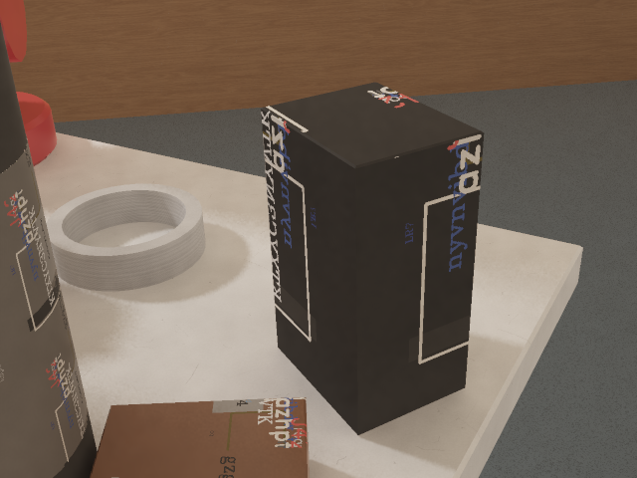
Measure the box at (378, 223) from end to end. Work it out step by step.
Actual span ≈ 15.3 cm
Opposite edges: (369, 84), (393, 419)
Apparent span = √((393 - 369)² + (419 - 84)²) = 336 px
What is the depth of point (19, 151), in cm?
25.0
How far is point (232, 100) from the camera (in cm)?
328.7
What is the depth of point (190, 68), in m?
3.201
